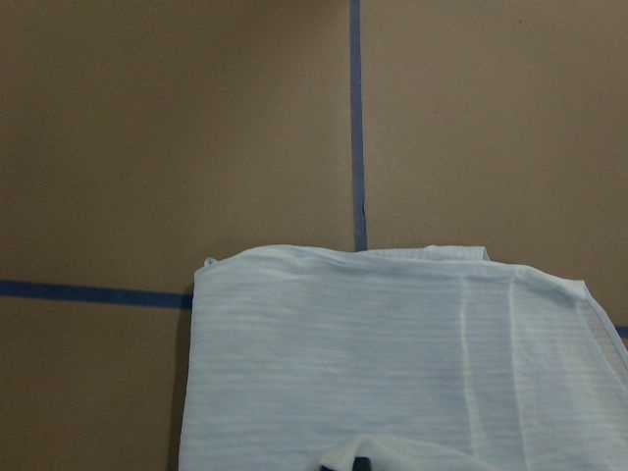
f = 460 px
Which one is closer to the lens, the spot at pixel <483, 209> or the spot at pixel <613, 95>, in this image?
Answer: the spot at pixel <483, 209>
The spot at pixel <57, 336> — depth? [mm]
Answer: 280 mm
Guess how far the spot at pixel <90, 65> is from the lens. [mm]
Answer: 352 mm
